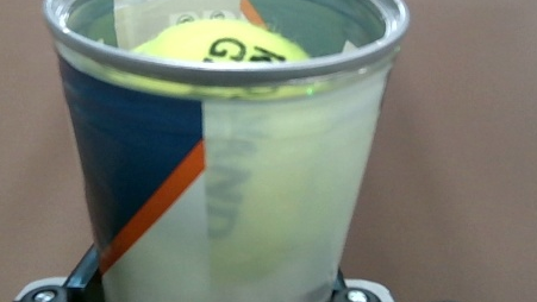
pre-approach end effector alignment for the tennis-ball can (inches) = right: 0.3, then up: 2.2
